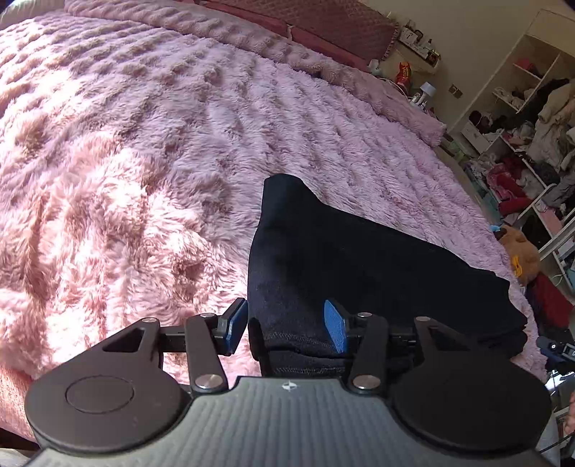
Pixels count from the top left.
Question: What distance is there between the fluffy pink blanket seen at (144, 162) and the point at (279, 29)? Tell me briefly.
Answer: Best guess: 1592 millimeters.

Question: Tell me how far it is between the point at (263, 87) and the point at (378, 212). Answer in a sentence.
Answer: The distance is about 362 millimeters.

Question: Find the depth of the point at (474, 396). Answer in a sentence.
Answer: The camera is 45 millimeters from the point at (474, 396).

Question: From the camera's point of view, how much farther is the point at (229, 130) than the point at (188, 227)? Answer in a sentence.
Answer: My estimate is 136 millimeters.

